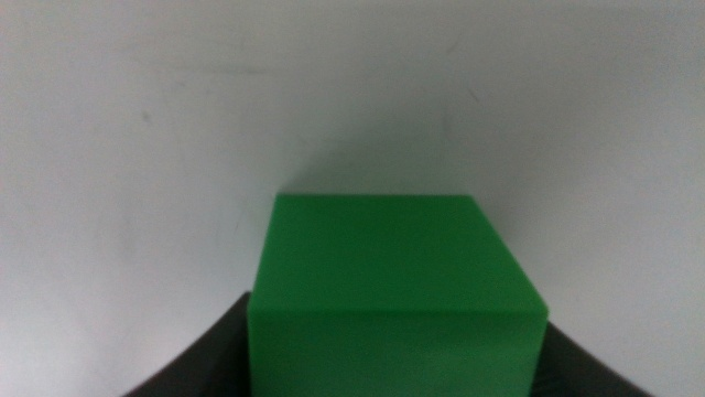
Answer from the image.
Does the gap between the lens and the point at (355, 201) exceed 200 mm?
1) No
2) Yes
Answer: 1
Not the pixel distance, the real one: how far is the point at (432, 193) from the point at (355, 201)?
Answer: 20 mm
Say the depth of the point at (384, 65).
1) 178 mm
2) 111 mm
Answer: 2
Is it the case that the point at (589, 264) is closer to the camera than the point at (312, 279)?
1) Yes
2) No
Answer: 2
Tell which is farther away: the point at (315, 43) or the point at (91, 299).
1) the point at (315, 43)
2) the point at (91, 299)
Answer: 2
